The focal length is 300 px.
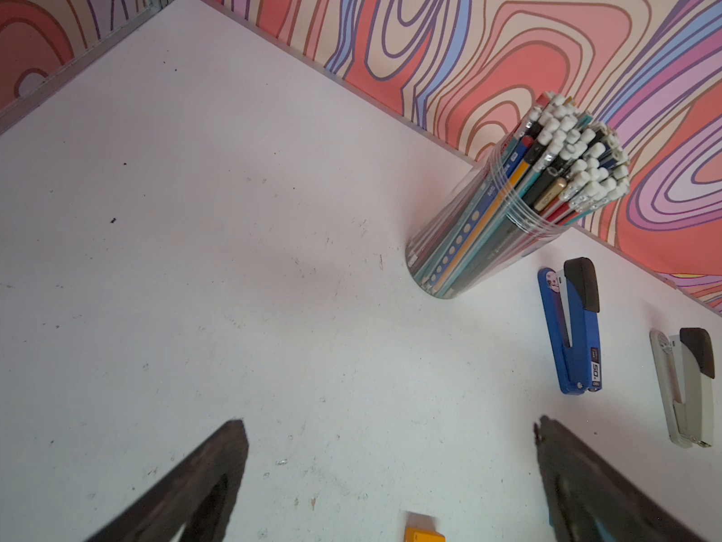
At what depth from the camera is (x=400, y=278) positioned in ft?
1.035

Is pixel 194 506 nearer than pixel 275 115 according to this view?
Yes

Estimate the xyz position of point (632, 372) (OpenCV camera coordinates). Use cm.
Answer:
(37.4, 13.1, 38.4)

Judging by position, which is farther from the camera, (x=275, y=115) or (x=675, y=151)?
(x=675, y=151)

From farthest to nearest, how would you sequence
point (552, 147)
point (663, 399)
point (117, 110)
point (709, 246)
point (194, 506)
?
point (709, 246) → point (663, 399) → point (117, 110) → point (552, 147) → point (194, 506)

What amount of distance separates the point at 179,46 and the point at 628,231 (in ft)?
2.250

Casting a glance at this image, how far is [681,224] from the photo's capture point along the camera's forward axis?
442 millimetres

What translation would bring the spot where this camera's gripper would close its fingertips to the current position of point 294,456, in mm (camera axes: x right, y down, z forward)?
(-56, 77, 133)

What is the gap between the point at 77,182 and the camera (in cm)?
25.1

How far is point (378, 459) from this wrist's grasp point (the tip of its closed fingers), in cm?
17.6

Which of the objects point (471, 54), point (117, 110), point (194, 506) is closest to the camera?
point (194, 506)

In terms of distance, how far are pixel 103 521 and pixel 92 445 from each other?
40mm

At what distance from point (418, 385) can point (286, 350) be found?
0.122 metres

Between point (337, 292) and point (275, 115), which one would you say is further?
point (275, 115)

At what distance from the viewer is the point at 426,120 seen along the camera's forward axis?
43.4 cm

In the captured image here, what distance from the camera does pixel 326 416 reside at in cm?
24.4

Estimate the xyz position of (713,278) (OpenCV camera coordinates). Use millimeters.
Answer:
(656, 13, 502)

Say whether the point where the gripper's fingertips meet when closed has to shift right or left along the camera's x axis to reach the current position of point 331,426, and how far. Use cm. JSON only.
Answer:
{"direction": "left", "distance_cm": 3.1}

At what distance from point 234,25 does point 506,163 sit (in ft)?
1.193

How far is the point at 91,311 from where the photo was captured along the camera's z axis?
223 millimetres

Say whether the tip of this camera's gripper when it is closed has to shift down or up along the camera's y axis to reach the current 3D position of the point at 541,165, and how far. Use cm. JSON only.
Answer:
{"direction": "up", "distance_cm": 11.0}

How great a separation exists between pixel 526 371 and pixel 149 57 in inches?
19.45

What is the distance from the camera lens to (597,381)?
0.308 m

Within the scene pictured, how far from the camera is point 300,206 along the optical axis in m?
0.307

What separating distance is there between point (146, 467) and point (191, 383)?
0.159 feet

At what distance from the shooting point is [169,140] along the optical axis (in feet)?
0.946

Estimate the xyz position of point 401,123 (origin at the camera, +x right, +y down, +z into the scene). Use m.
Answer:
(0.057, -0.190, 0.410)
